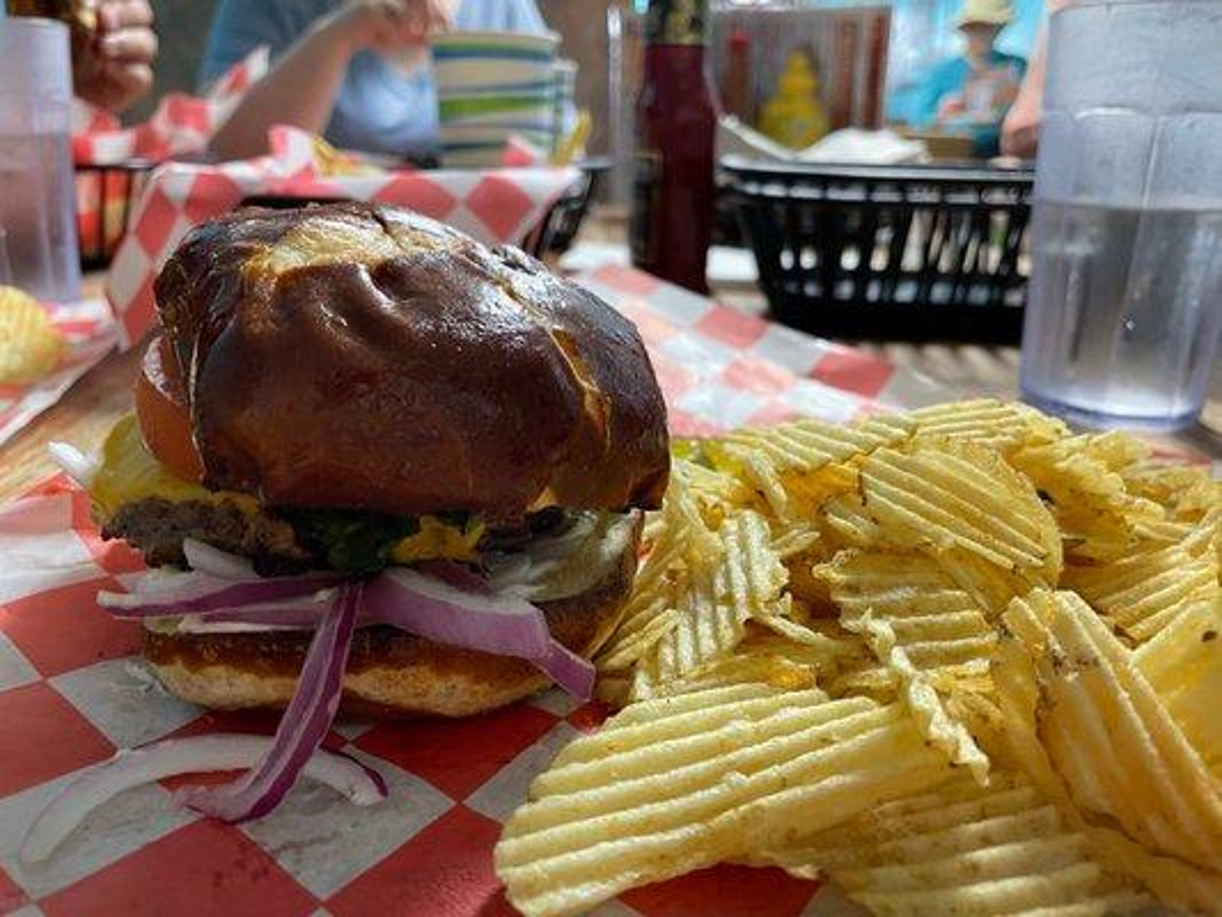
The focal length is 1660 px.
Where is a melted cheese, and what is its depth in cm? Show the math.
Location: (163, 484)
Edge pixels: (99, 466), (475, 549)
Apparent size = sqrt((475 - 99)**2 + (549 - 466)**2) = 385 px
Physical size ~ 9.2 cm
Distance = focal length * physical size / apparent size = 1660 * 9.2 / 385 = 39.7 cm
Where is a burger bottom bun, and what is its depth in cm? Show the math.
Location: (384, 661)
Edge pixels: (163, 679), (613, 629)
Apparent size = sqrt((613 - 163)**2 + (679 - 629)**2) = 453 px
Physical size ~ 10.3 cm
Distance = focal length * physical size / apparent size = 1660 * 10.3 / 453 = 37.7 cm
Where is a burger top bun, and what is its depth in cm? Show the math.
Location: (404, 370)
Edge pixels: (157, 301), (666, 434)
Apparent size = sqrt((666 - 157)**2 + (434 - 301)**2) = 526 px
Physical size ~ 11.5 cm
Distance = focal length * physical size / apparent size = 1660 * 11.5 / 526 = 36.3 cm
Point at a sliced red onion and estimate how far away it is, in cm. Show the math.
Location: (173, 766)
Edge pixels: (30, 826), (374, 771)
Apparent size = sqrt((374 - 30)**2 + (826 - 771)**2) = 348 px
Physical size ~ 7.5 cm
Distance = focal length * physical size / apparent size = 1660 * 7.5 / 348 = 35.8 cm
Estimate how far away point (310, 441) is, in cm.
35.3
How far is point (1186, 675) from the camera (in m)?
0.343
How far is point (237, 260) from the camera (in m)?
0.370
